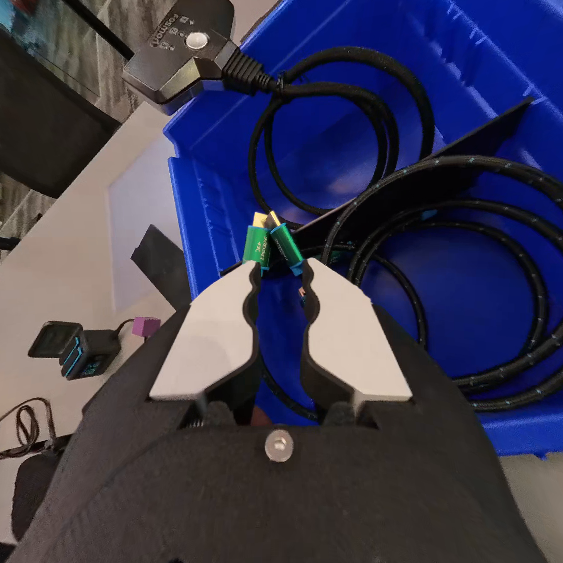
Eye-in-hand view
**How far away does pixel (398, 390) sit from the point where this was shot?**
roughly 6.3 centimeters

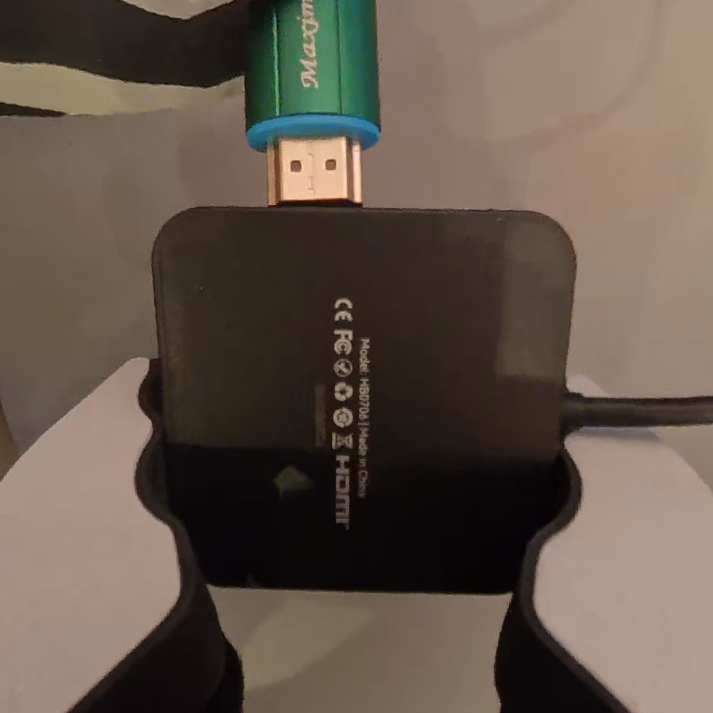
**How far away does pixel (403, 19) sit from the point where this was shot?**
roughly 22.8 centimeters

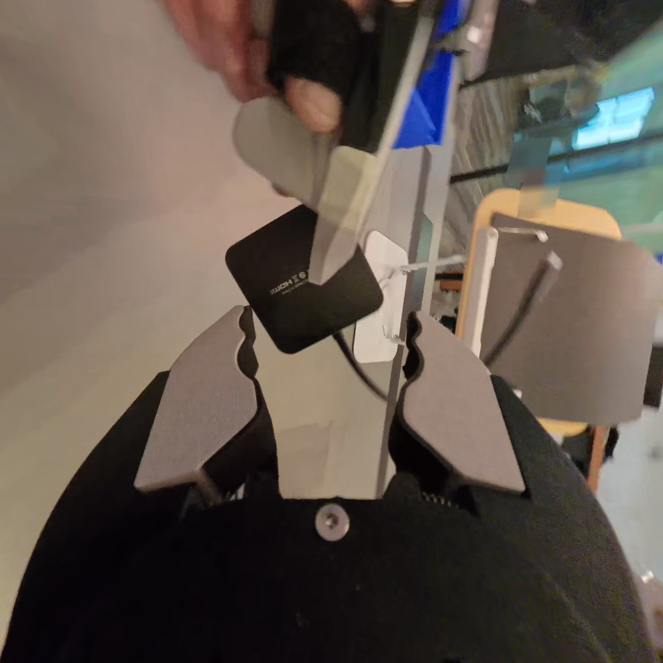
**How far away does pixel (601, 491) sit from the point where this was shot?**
roughly 340.6 centimeters

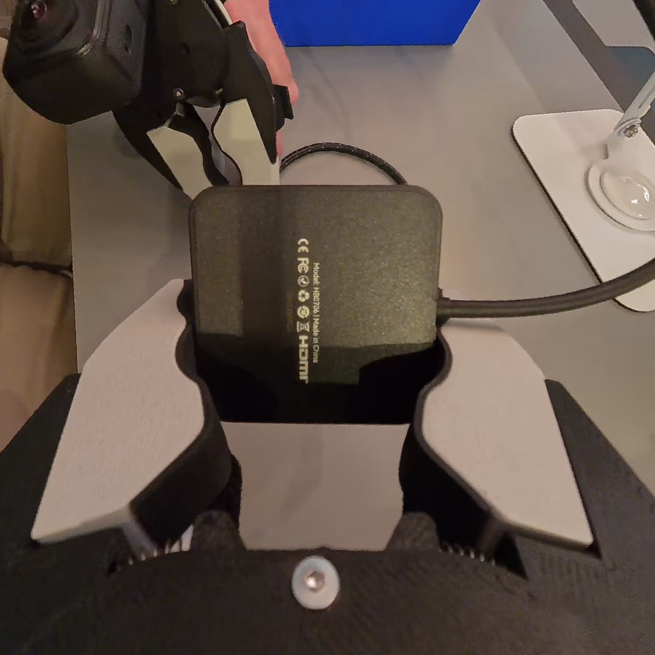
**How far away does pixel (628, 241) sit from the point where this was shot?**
roughly 36.6 centimeters

